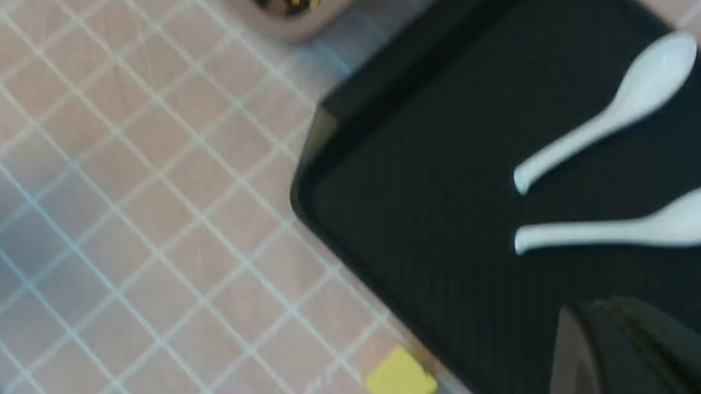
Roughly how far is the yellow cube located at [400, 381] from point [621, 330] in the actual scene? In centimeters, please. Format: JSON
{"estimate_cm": 33}
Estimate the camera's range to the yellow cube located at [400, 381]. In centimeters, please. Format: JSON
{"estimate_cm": 43}
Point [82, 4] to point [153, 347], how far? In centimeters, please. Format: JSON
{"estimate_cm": 27}
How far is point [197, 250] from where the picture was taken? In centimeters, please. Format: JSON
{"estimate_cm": 48}
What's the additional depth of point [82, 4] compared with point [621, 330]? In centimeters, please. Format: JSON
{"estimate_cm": 41}
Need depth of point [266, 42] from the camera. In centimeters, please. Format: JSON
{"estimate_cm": 51}
